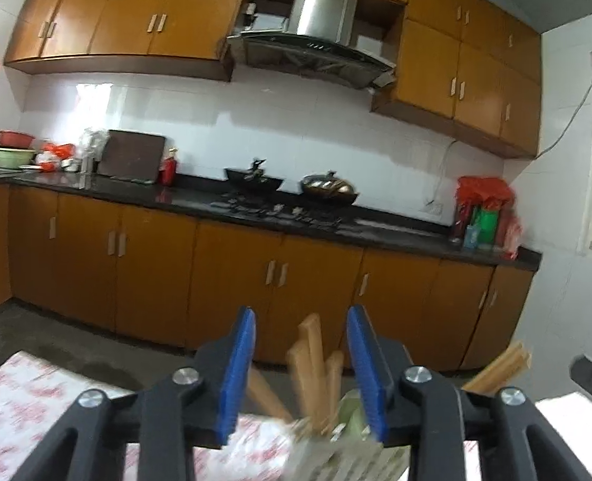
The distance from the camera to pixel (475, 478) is 31 centimetres.
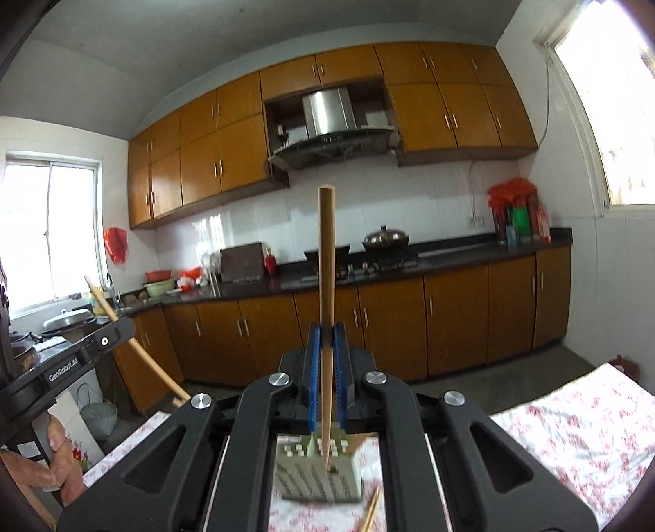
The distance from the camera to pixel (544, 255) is 113 centimetres.
